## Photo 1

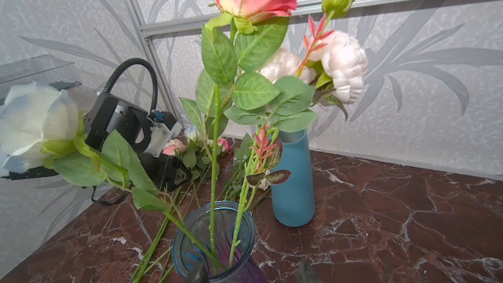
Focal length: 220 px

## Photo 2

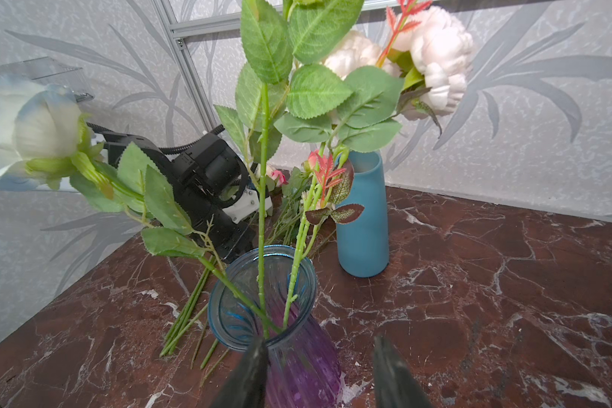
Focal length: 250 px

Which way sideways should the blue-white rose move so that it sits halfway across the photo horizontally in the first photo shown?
right
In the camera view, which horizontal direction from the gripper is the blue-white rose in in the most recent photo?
left
